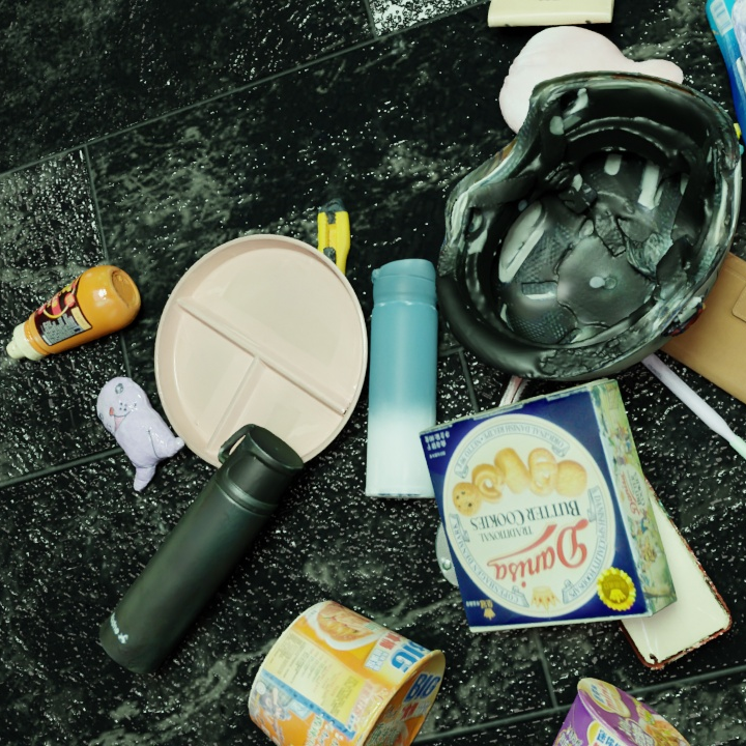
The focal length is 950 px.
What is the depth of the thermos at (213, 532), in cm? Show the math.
Opposite edges: (277, 436), (123, 665)
True size across the view ≈ 25.4 cm
Apparent size = √((277 - 123)² + (665 - 436)²) = 276 px
Depth = focal length · true size / apparent size = 950 · 25.4 / 276 = 87.4 cm
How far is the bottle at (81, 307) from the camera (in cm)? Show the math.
Opposite edges: (6, 346), (140, 294)
True size across the view ≈ 14.5 cm
Apparent size = √((140 - 6)² + (346 - 294)²) = 144 px
Depth = focal length · true size / apparent size = 950 · 14.5 / 144 = 95.7 cm
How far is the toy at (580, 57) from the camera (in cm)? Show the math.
Opposite edges: (503, 119), (680, 67)
True size across the view ≈ 17.0 cm
Apparent size = √((680 - 503)² + (119 - 67)²) = 184 px
Depth = focal length · true size / apparent size = 950 · 17.0 / 184 = 87.8 cm
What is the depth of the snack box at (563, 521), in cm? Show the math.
Opposite edges: (523, 401), (576, 622)
True size across the view ≈ 18.7 cm
Apparent size = √((576 - 523)² + (622 - 401)²) = 227 px
Depth = focal length · true size / apparent size = 950 · 18.7 / 227 = 78.3 cm
